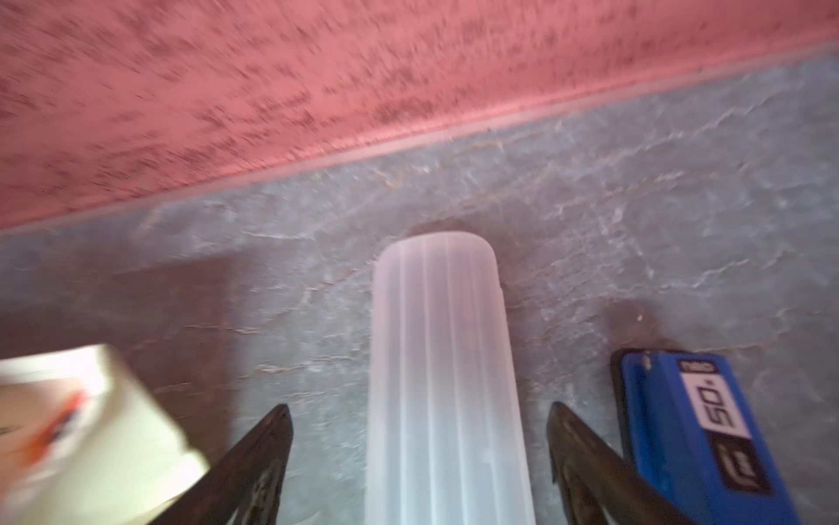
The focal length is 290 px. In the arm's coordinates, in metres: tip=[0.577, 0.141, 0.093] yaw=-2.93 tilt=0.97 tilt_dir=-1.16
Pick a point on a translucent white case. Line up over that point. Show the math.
Translucent white case: at (436, 363)
Going straight down, the gripper lands at: (447, 423)
Gap right in the image ≈ -0.005 m
Gap up in the image ≈ 0.026 m
Image right, in the arm's axes = (cos(yaw), sin(yaw)) = (cos(-2.93), sin(-2.93)) = (-0.978, -0.210)
Image up, in the arm's axes = (-sin(yaw), cos(yaw)) = (0.210, -0.978)
Move = gap right × image right + gap up × image up = -0.005 × (-0.978, -0.210) + 0.026 × (0.210, -0.978) = (0.010, -0.024) m
Goal = tip + move = (0.577, 0.141) + (0.010, -0.024) = (0.587, 0.117) m
Distance to move = √(0.010² + (-0.024)²) = 0.026 m
Lined up to begin with (within 0.02 m)? 0.026 ≥ 0.02, so no
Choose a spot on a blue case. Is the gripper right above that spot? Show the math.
Blue case: at (700, 432)
Going straight down, the gripper lands at: (447, 423)
Gap right in the image ≈ 0.094 m
Gap up in the image ≈ -0.002 m
Image right, in the arm's axes = (cos(yaw), sin(yaw)) = (cos(-2.93), sin(-2.93)) = (-0.978, -0.210)
Image up, in the arm's axes = (-sin(yaw), cos(yaw)) = (0.210, -0.978)
Move = gap right × image right + gap up × image up = 0.094 × (-0.978, -0.210) + (-0.002) × (0.210, -0.978) = (-0.092, -0.018) m
Goal = tip + move = (0.577, 0.141) + (-0.092, -0.018) = (0.485, 0.123) m
Distance to move = √((-0.092)² + (-0.018)²) = 0.094 m
Lined up (within 0.02 m)? 0.094 ≥ 0.02, so no
